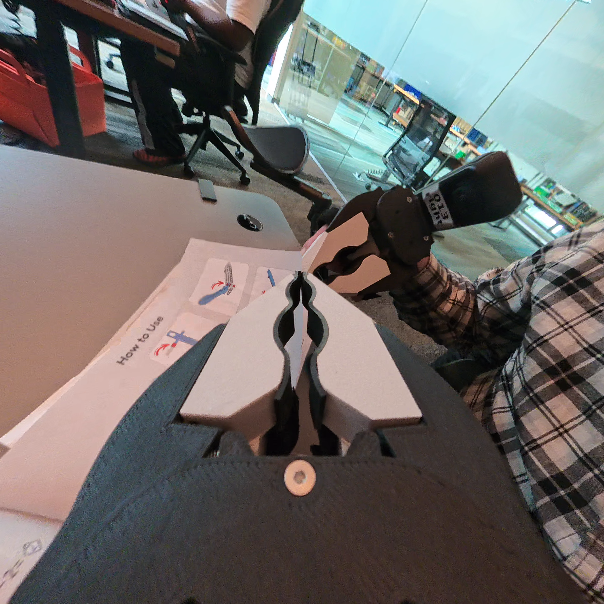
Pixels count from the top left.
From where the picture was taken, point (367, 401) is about 0.068 meters away.
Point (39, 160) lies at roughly 0.256 meters from the camera.
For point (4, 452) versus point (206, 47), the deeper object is point (206, 47).
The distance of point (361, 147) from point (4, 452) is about 4.709 meters.
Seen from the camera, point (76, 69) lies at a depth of 1.298 meters.
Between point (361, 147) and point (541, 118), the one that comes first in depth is point (541, 118).
